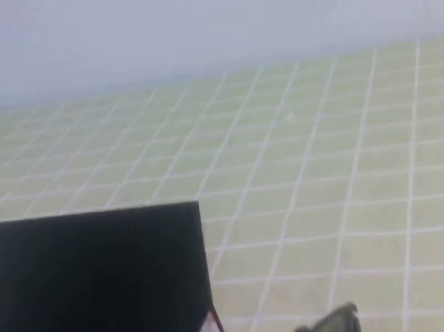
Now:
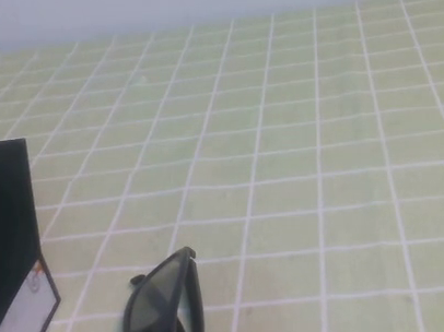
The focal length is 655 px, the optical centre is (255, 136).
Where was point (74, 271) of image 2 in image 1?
[240, 317]
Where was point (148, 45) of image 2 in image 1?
[292, 77]
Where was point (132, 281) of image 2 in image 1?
[296, 331]
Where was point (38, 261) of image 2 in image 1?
[210, 312]
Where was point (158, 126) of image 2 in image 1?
[308, 165]
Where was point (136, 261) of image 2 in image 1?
[298, 310]
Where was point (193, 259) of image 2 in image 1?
[355, 314]
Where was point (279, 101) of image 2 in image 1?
[431, 138]
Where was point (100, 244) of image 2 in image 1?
[261, 289]
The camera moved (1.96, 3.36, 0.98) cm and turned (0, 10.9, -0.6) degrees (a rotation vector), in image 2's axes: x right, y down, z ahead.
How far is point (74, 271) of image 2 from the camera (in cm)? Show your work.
In image 1: (240, 317)
Lens distortion: small
Without the rotation = (240, 317) rotated by (0, -10.9, 0.6) degrees = (111, 320)
Disparity in y = 320 - 271 = 49 px
Pixels from centre = 320 - 136 = 184 px
Depth = (focal length · move down - pixels from centre · move ahead) / disparity = (655 · 3.36 - 184 · 0.98) / 49 = (2200.8 - 180.32) / 49 = 2020.48 / 49 = 41.2 cm
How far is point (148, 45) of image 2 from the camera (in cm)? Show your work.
In image 1: (292, 77)
Lens distortion: small
Without the rotation = (292, 77) rotated by (0, -10.9, 0.6) degrees = (167, 76)
Disparity in y = 76 - 45 = 31 px
Pixels from centre = 76 - 136 = -60 px
Depth = (focal length · move down - pixels from centre · move ahead) / disparity = (655 · 3.36 - (-60) · 0.98) / 31 = (2200.8 - (-58.8)) / 31 = 2259.6 / 31 = 72.9 cm
